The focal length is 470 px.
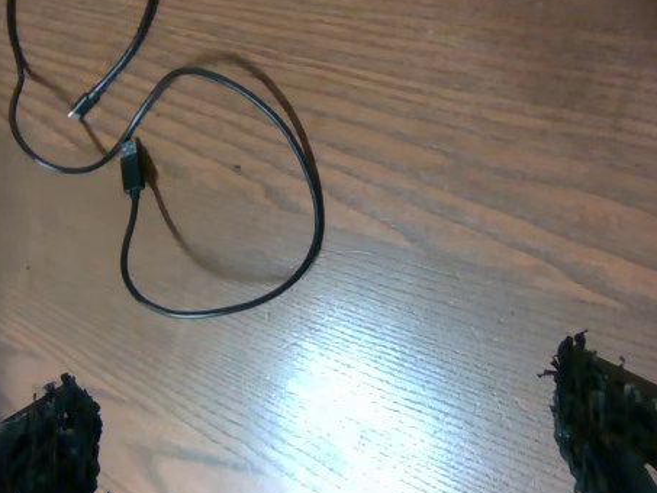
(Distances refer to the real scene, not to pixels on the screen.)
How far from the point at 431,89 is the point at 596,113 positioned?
82 mm

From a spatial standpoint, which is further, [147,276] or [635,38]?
[147,276]

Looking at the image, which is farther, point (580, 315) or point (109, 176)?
point (109, 176)

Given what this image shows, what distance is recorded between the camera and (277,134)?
0.295 meters

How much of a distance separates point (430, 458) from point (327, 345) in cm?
9.0

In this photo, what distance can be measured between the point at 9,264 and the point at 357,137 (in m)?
0.328

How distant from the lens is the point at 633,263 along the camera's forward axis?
238mm

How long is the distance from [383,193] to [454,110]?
59mm

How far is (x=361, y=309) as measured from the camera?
289mm

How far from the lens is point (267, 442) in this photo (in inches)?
12.70

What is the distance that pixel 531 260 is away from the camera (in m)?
0.253

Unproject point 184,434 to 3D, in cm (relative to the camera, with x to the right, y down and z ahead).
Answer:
(-10.7, 14.0, 34.7)

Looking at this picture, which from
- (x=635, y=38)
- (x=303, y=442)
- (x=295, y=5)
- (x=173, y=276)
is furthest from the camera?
(x=173, y=276)

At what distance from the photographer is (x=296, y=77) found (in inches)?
11.28

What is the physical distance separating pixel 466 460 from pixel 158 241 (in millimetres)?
247

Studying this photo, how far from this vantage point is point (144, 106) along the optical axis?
0.326 metres

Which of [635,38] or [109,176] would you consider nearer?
[635,38]

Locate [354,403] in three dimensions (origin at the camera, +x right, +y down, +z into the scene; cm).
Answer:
(1.6, 9.8, 29.7)

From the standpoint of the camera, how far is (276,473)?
32.3cm

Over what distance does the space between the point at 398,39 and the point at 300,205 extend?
0.111 meters

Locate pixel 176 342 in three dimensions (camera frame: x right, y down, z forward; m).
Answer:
(-0.112, 0.070, 0.340)

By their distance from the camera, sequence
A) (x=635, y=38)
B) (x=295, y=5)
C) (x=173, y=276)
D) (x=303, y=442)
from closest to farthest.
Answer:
(x=635, y=38), (x=295, y=5), (x=303, y=442), (x=173, y=276)

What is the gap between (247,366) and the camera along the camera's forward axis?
1.055ft
